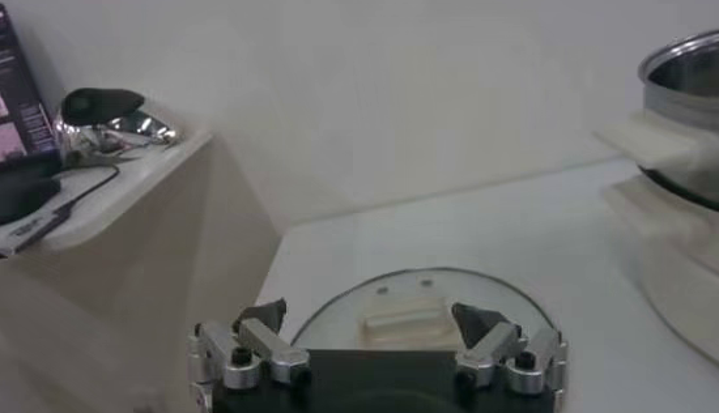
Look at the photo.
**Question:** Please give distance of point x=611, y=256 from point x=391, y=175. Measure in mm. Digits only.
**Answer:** 347

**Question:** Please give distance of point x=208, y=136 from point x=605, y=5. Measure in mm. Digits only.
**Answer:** 612

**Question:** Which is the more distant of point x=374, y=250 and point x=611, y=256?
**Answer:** point x=374, y=250

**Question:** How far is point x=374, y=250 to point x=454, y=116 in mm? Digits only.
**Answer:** 241

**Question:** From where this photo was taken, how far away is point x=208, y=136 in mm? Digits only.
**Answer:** 698

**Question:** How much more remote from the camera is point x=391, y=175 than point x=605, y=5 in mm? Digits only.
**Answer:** 145

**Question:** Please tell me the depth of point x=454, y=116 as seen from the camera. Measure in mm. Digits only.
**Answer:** 668

